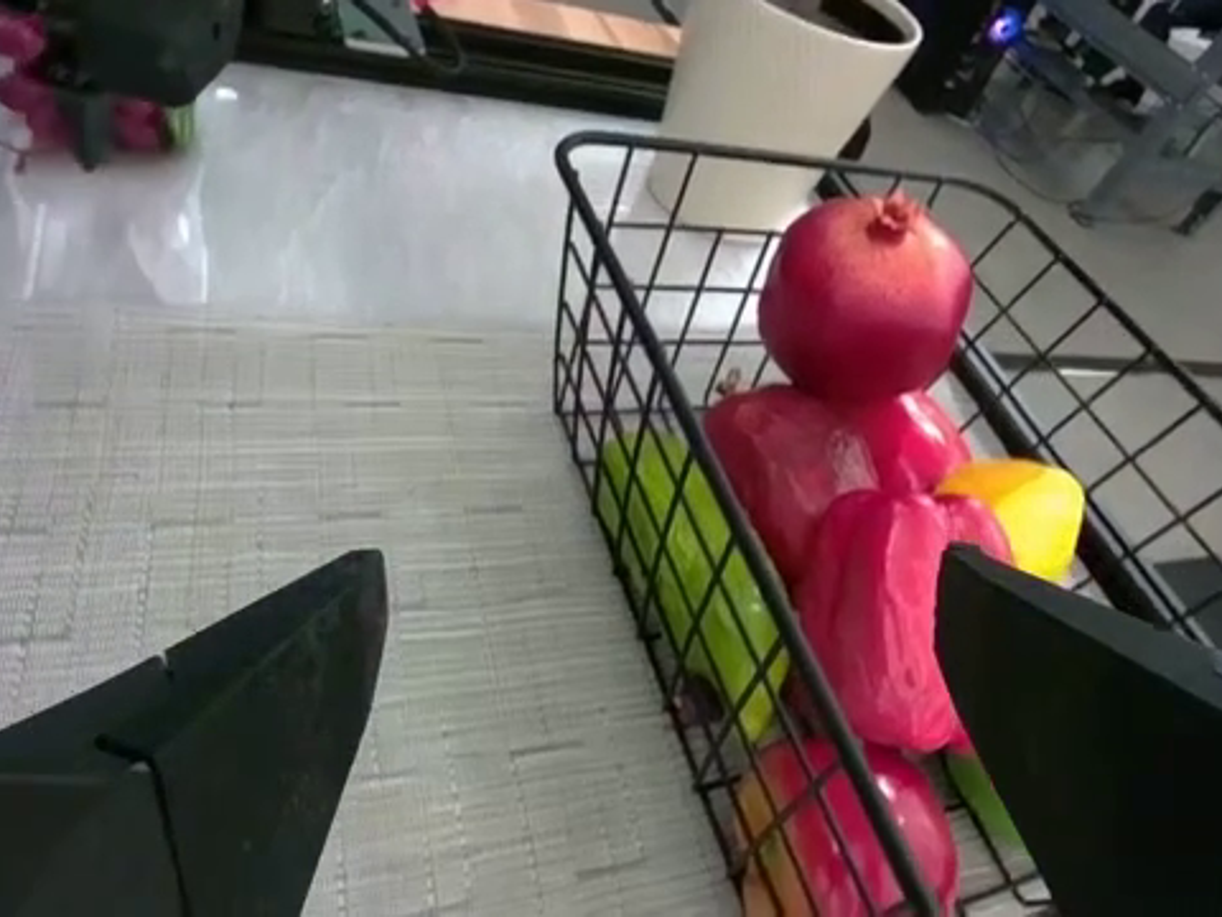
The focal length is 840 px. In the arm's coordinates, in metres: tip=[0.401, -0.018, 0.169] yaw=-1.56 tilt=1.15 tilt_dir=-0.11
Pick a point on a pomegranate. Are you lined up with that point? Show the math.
Pomegranate: pixel (866, 296)
Spot straight below the gripper: below the image
Offset right in the image ≈ 0.101 m
Offset up in the image ≈ 0.184 m
Image right, in the arm's axes = (cos(yaw), sin(yaw)) = (cos(-1.56), sin(-1.56)) = (0.011, -1.000)
Image up, in the arm's axes = (-sin(yaw), cos(yaw)) = (1.000, 0.011)
Move = offset right · image right + offset up · image up = 0.101 · (0.011, -1.000) + 0.184 · (1.000, 0.011) = (0.185, -0.099) m
Goal = tip + move = (0.401, -0.018) + (0.185, -0.099) = (0.586, -0.117) m
Length of the move = √(0.185² + (-0.099)²) = 0.210 m
Lined up (within 0.02 m)? 0.210 ≥ 0.02, so no
